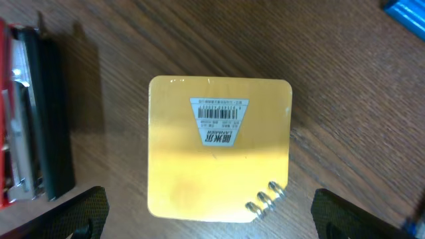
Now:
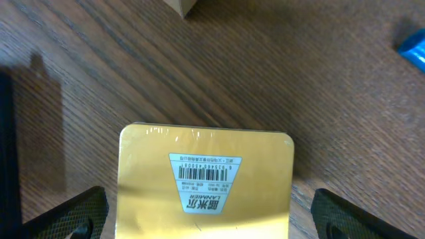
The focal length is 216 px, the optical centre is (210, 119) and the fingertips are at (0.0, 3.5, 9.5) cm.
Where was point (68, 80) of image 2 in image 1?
[104, 44]
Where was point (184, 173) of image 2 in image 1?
[203, 113]
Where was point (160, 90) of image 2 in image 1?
[179, 50]
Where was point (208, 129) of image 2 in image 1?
[221, 77]
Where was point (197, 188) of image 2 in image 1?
[213, 125]
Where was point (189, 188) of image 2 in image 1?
[207, 125]
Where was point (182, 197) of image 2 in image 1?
[201, 133]
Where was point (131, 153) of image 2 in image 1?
[159, 98]
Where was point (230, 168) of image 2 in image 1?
[239, 109]
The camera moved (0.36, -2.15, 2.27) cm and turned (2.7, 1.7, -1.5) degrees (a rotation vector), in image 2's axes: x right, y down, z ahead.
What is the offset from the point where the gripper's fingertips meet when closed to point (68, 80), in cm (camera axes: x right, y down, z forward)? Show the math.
Same point in image 1: (104, 44)
Lens distortion: small
With the camera's turn undone = (104, 44) rotated by (-2.7, -1.7, 1.5) degrees = (100, 51)
Disparity in x = 100 - 68 = 32 px
Pixels from centre = 100 - 210 = -110 px
Depth = (focal length * move right - pixels from centre * move ahead) / disparity = (216 * 0.36 - (-110) * 2.27) / 32 = (77.76 - (-249.7)) / 32 = 327.46 / 32 = 10.2 cm
Right of the camera = (x - centre x) * depth / focal length = (68 - 210) * 10.2 / 216 = -6.7 cm
Down from the camera = (y - centre y) * depth / focal length = (80 - 119) * 10.2 / 216 = -1.8 cm
From the fingertips = (right, down, depth) - fingertips = (-6.7, -1.8, 10.2) - (0.0, 3.5, 9.5) = (-6.7, -5.3, 0.7) cm
Would closing now pinch that exact spot? no
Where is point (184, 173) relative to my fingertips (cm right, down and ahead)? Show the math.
Same point in image 1: (203, 113)
Lens distortion: small
With the camera's turn undone = (203, 113) rotated by (-2.7, -1.7, 1.5) degrees = (197, 123)
Disparity in y = 123 - 173 = -50 px
Pixels from centre = 123 - 119 = 4 px
Depth = (focal length * move down - pixels from centre * move ahead) / disparity = (216 * (-2.15) - 4 * 2.27) / (-50) = (-464.4 - 9.08) / (-50) = -473.48 / (-50) = 9.5 cm
Right of the camera = (x - centre x) * depth / focal length = (184 - 210) * 9.5 / 216 = -1.1 cm
Down from the camera = (y - centre y) * depth / focal length = (173 - 119) * 9.5 / 216 = 2.4 cm
From the fingertips = (right, down, depth) - fingertips = (-1.1, 2.4, 9.5) - (0.0, 3.5, 9.5) = (-1.1, -1.1, 0.0) cm
Would closing now pinch that exact spot? yes
